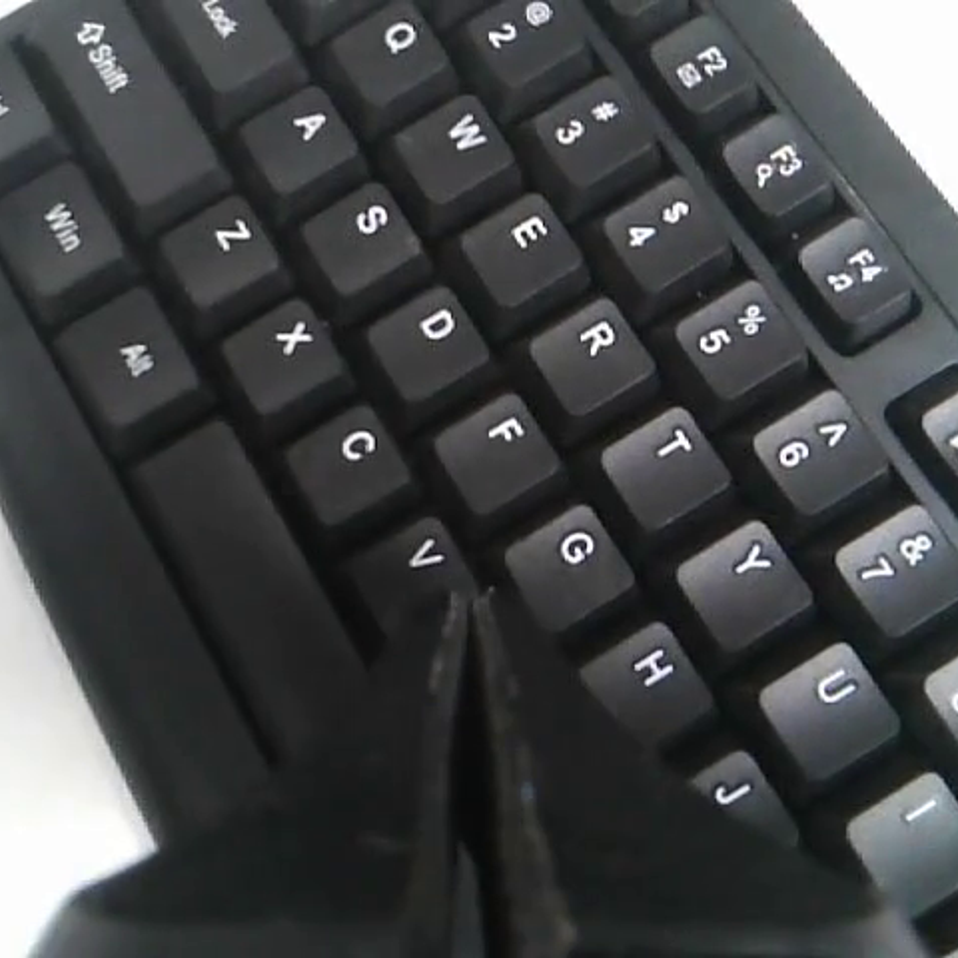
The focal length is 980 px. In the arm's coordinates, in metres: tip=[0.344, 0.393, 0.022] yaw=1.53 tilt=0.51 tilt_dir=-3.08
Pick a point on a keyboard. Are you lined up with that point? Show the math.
Keyboard: at (340, 314)
Going straight down, the gripper lands at: (469, 704)
Offset right in the picture ≈ -0.020 m
Offset up in the picture ≈ 0.054 m
Picture right, in the arm's axes = (cos(yaw), sin(yaw)) = (cos(1.53), sin(1.53)) = (0.041, 0.999)
Picture up, in the arm's axes = (-sin(yaw), cos(yaw)) = (-0.999, 0.041)
Move = offset right × picture right + offset up × picture up = -0.020 × (0.041, 0.999) + 0.054 × (-0.999, 0.041) = (-0.055, -0.018) m
Goal = tip + move = (0.344, 0.393) + (-0.055, -0.018) = (0.289, 0.375) m
Distance to move = √((-0.055)² + (-0.018)²) = 0.058 m
Lined up (within 0.02 m)? 0.058 ≥ 0.02, so no
